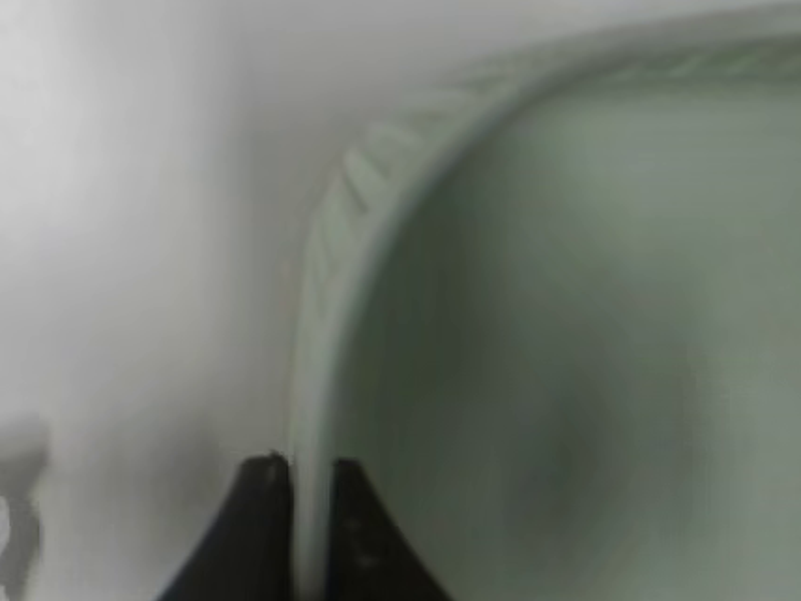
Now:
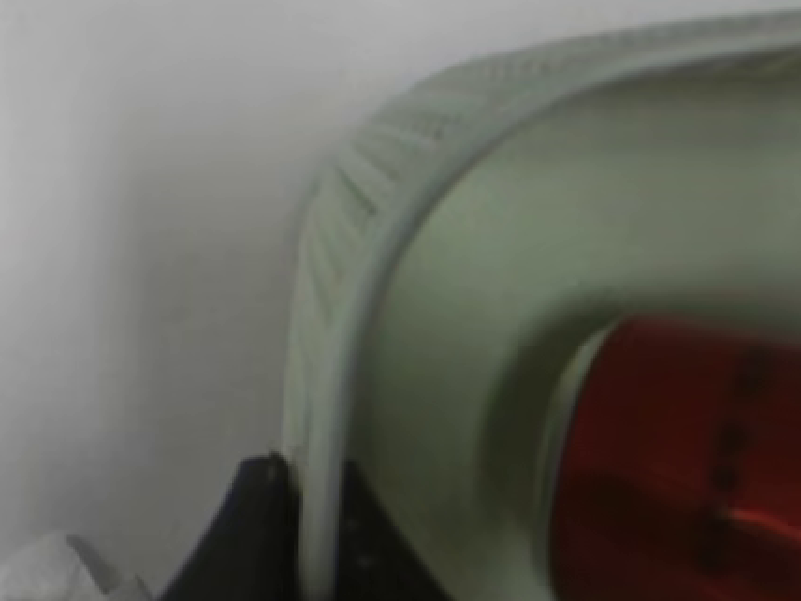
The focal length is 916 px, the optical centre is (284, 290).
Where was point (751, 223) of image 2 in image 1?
out of view
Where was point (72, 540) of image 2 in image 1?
hidden
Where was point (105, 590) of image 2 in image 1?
out of view
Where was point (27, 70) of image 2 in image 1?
out of view
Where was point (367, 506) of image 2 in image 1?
on the gripper
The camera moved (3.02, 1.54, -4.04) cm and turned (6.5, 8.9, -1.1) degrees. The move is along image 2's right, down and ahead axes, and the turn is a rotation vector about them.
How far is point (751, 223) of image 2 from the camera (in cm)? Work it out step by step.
In image 1: out of view, so can't triangulate
Depth by eye ~ 18.2 cm
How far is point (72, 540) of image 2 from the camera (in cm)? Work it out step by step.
In image 1: hidden, so can't triangulate
Depth by eye ~ 22.2 cm
